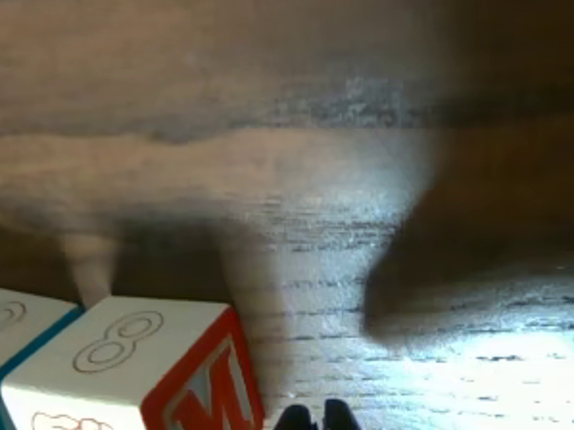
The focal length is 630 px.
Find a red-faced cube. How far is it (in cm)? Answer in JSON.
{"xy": [133, 398], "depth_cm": 9.3}
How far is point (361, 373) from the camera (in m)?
0.11
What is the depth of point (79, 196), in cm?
12.0
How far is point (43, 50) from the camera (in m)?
0.11
